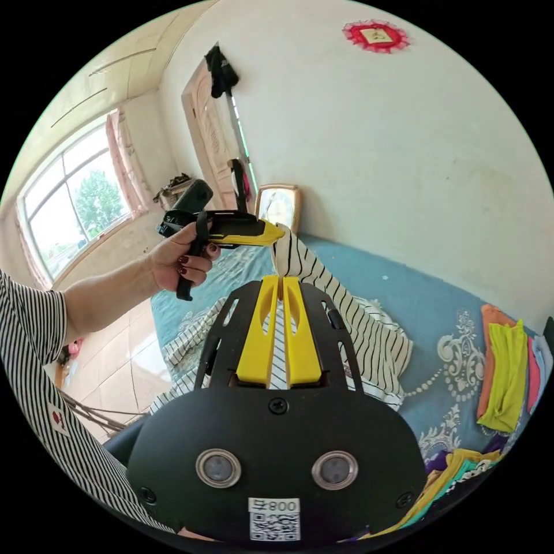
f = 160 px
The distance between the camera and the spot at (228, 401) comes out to 4.5 centimeters.
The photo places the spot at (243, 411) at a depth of 4.2 centimeters.
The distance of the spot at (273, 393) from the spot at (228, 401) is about 1.6 centimeters.
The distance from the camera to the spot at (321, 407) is 4.4 centimeters.
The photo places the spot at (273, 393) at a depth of 4.8 centimeters.
